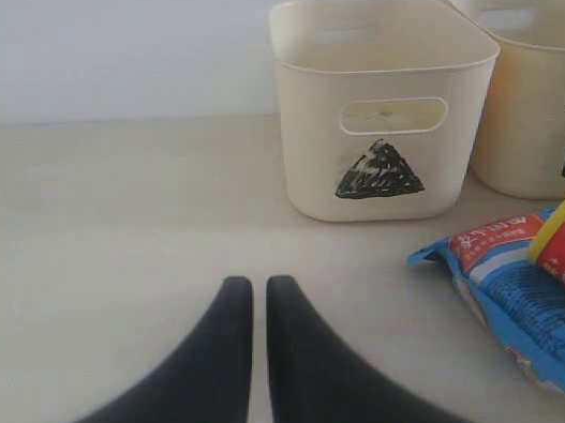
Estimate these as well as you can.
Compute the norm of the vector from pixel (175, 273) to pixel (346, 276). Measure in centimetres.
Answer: Roughly 13.4 centimetres.
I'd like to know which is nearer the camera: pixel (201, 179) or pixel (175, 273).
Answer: Pixel (175, 273).
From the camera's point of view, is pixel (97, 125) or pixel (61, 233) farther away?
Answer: Pixel (97, 125).
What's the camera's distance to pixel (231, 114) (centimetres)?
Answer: Roughly 67.4 centimetres.
